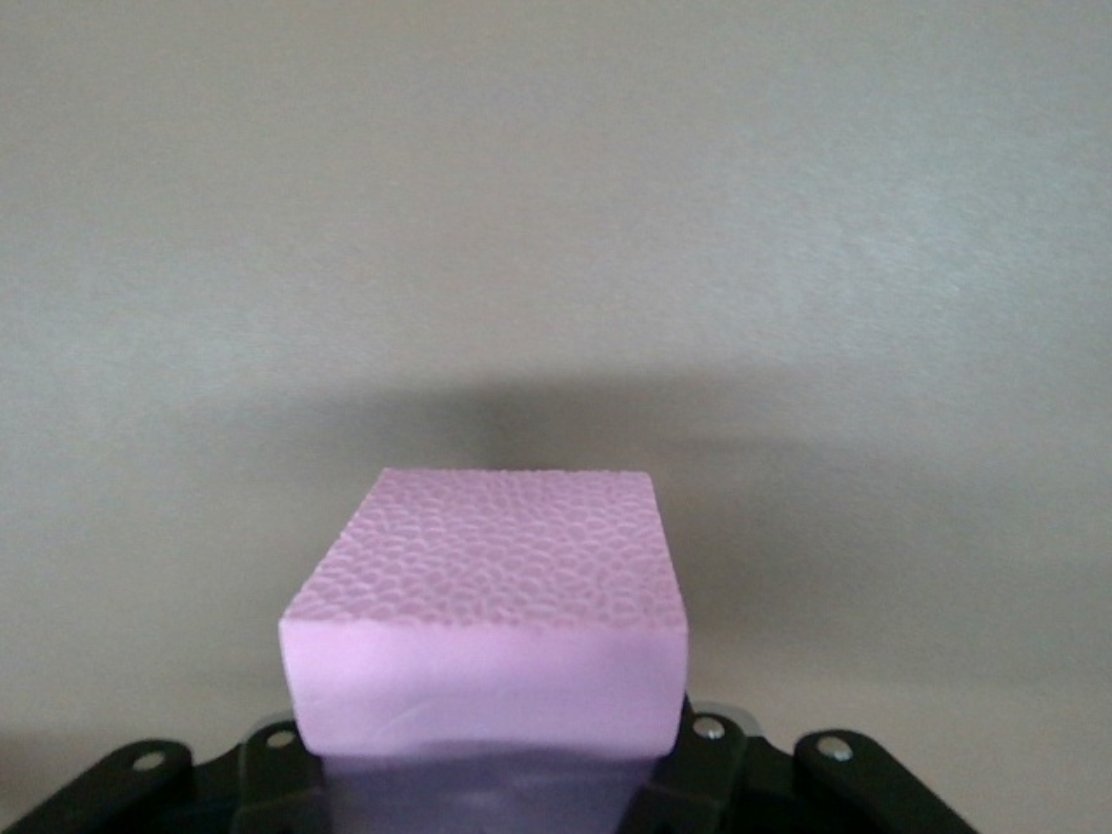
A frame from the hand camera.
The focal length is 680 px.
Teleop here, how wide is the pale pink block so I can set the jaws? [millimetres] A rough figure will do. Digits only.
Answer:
59
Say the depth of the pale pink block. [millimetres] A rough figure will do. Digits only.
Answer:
101
